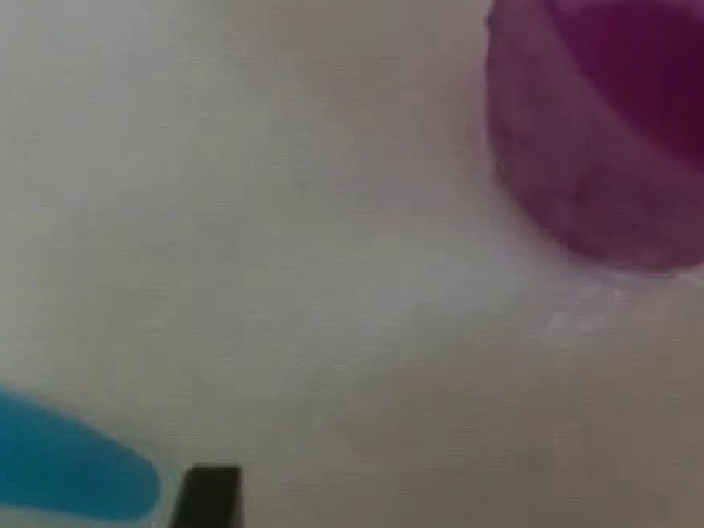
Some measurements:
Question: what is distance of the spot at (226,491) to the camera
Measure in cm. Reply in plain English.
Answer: 14.4 cm from the camera.

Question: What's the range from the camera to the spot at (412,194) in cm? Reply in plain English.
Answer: Estimated at 21.8 cm.

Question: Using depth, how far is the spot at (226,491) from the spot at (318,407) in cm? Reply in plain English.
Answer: My estimate is 6.6 cm.

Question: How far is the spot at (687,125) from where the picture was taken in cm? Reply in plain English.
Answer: 22.3 cm or so.

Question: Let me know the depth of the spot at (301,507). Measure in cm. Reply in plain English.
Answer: Roughly 20.6 cm.

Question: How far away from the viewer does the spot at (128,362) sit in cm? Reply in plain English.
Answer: Somewhere near 20.8 cm.

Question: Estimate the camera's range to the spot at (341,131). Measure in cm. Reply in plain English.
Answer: 21.9 cm.

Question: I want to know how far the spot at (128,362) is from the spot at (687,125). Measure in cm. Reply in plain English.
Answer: It comes to 11.1 cm.

